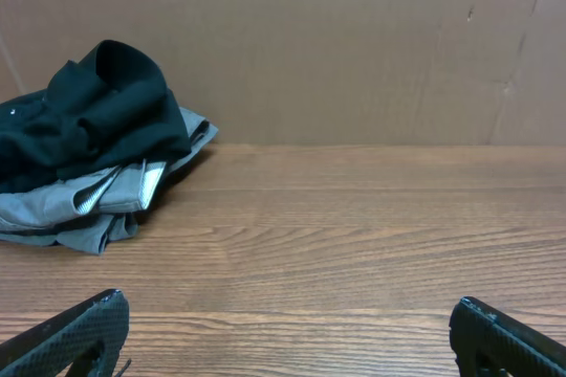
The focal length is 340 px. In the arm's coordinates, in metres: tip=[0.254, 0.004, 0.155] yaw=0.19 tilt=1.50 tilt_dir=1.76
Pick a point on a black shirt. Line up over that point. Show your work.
Black shirt: pixel (81, 119)
Spot straight below the gripper: below the picture
Error right in the picture ≈ -0.224 m
Error up in the picture ≈ 0.280 m
Picture right, in the arm's axes = (cos(yaw), sin(yaw)) = (cos(0.19), sin(0.19)) = (0.982, 0.189)
Picture up, in the arm's axes = (-sin(yaw), cos(yaw)) = (-0.189, 0.982)
Move = error right × picture right + error up × picture up = -0.224 × (0.982, 0.189) + 0.280 × (-0.189, 0.982) = (-0.273, 0.233) m
New position = tip + move = (0.254, 0.004) + (-0.273, 0.233) = (-0.019, 0.237) m
Length of the move = √((-0.273)² + 0.233²) = 0.359 m
Lined up already (within 0.02 m)? 0.359 ≥ 0.02, so no
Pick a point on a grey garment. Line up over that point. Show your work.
Grey garment: pixel (50, 214)
Spot straight below the gripper: below the picture
Error right in the picture ≈ -0.239 m
Error up in the picture ≈ 0.210 m
Picture right, in the arm's axes = (cos(yaw), sin(yaw)) = (cos(0.19), sin(0.19)) = (0.982, 0.189)
Picture up, in the arm's axes = (-sin(yaw), cos(yaw)) = (-0.189, 0.982)
Move = error right × picture right + error up × picture up = -0.239 × (0.982, 0.189) + 0.210 × (-0.189, 0.982) = (-0.274, 0.161) m
New position = tip + move = (0.254, 0.004) + (-0.274, 0.161) = (-0.020, 0.165) m
Length of the move = √((-0.274)² + 0.161²) = 0.318 m
Lined up already (within 0.02 m)? 0.318 ≥ 0.02, so no
